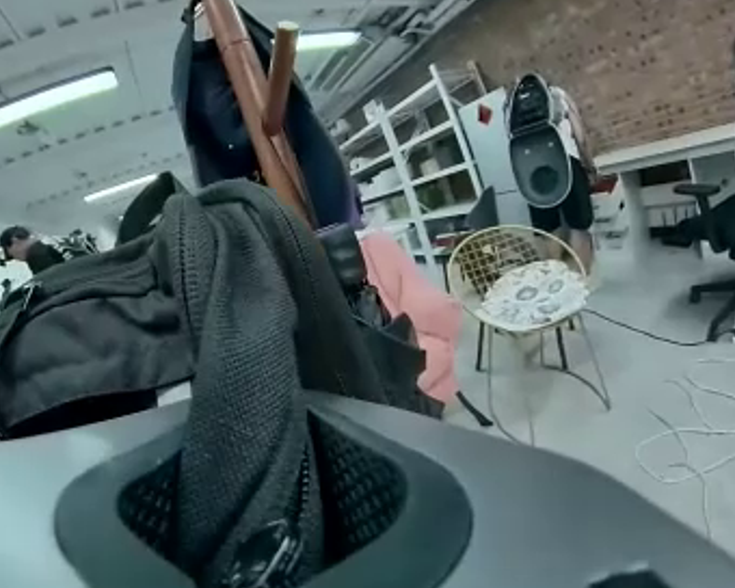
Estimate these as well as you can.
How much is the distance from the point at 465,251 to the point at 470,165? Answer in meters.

~1.738 meters

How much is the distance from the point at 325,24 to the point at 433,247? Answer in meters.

~2.822 meters

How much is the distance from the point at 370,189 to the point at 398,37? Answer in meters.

~1.958 meters

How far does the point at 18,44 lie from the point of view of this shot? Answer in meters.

Roughly 0.932 meters from the viewpoint.

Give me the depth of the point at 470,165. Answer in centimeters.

I'd say 293.6 centimeters.

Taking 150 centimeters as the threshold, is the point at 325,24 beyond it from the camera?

yep

